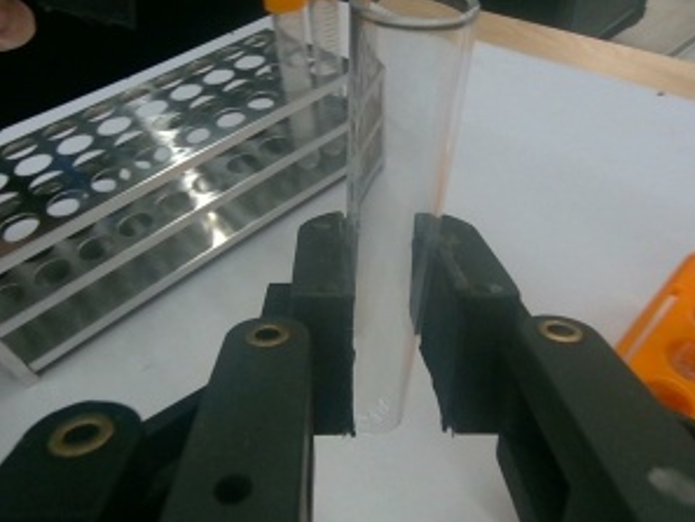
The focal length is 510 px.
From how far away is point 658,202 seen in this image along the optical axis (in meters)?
0.297

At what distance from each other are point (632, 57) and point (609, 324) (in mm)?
330

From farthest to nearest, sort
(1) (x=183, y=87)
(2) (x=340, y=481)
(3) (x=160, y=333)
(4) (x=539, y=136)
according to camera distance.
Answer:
(4) (x=539, y=136) → (1) (x=183, y=87) → (3) (x=160, y=333) → (2) (x=340, y=481)

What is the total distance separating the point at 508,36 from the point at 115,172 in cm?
42.4

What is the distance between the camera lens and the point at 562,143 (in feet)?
1.136

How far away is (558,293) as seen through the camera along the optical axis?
259 millimetres

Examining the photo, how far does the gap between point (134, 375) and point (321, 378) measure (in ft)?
0.687

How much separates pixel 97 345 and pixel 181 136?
12.0 centimetres

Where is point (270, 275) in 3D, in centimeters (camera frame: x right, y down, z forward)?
(-4.4, 0.8, 29.1)

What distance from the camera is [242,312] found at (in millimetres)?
275

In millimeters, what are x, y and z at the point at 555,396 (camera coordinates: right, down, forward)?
(25, 16, 61)

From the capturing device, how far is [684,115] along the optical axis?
13.87 inches

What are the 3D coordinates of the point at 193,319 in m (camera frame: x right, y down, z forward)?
(-0.084, 0.032, 0.275)

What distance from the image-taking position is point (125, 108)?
297mm

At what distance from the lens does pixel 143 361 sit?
0.851 ft

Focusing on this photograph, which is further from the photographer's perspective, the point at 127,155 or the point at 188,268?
the point at 188,268

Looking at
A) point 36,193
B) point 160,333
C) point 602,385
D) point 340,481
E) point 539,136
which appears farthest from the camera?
point 539,136

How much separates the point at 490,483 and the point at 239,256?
184 millimetres

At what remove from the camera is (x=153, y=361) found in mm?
259

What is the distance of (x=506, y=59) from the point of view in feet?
1.434

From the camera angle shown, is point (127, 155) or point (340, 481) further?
point (127, 155)

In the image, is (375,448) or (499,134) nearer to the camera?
(375,448)

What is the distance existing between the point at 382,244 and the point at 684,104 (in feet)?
1.284
